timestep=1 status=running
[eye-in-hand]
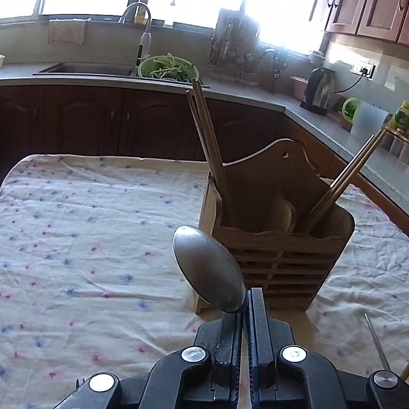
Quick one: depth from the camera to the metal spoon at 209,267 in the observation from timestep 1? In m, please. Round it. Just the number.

0.10

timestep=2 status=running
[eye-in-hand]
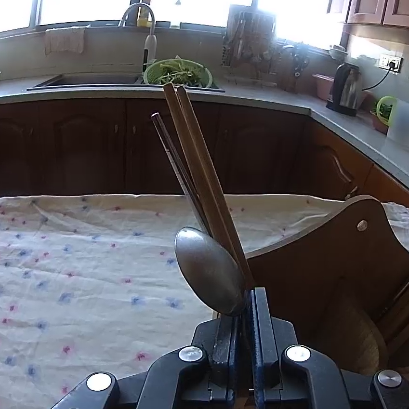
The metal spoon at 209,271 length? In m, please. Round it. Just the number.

0.04

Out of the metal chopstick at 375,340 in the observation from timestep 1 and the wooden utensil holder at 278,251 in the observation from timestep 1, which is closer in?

wooden utensil holder

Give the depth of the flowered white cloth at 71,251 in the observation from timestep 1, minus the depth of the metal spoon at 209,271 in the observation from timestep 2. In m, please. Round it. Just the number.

0.23

